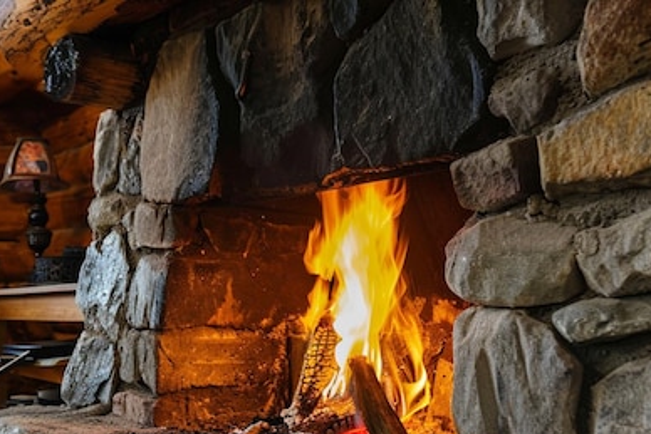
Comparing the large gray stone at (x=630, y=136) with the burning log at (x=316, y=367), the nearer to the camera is the large gray stone.
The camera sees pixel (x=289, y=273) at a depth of 2.67m.
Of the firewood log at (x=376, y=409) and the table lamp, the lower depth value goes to the firewood log.
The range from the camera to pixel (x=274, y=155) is 2.30m.
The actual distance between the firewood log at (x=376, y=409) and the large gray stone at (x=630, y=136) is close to 0.84m.
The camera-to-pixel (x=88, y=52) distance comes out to 2.57m.
